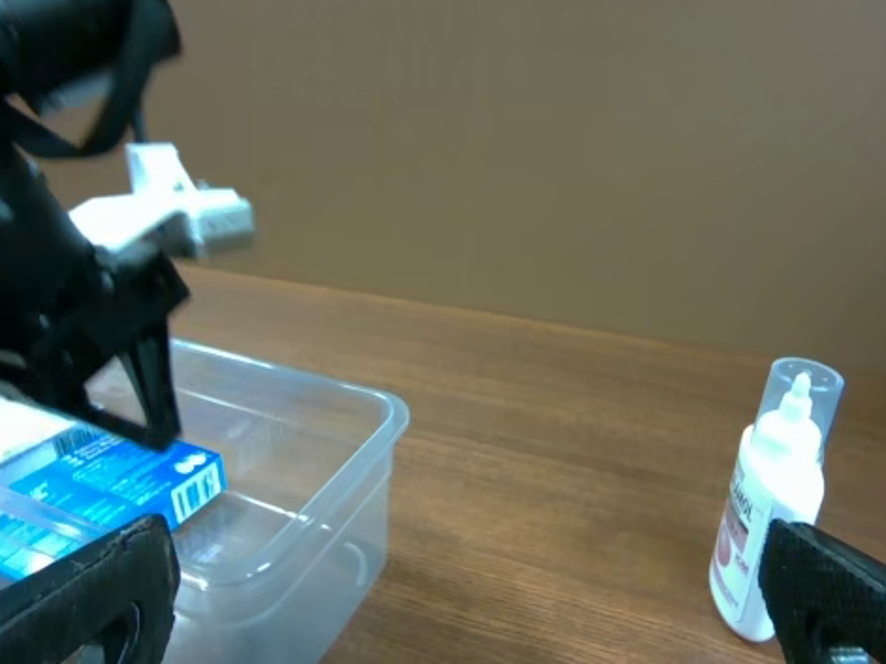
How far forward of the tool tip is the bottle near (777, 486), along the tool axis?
14cm

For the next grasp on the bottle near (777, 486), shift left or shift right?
right

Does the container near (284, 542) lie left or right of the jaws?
left

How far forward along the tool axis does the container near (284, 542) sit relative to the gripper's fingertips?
9cm

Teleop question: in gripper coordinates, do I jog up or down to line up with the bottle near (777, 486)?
down

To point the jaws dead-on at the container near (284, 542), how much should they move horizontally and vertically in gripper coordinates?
left: 7cm and down: 9cm

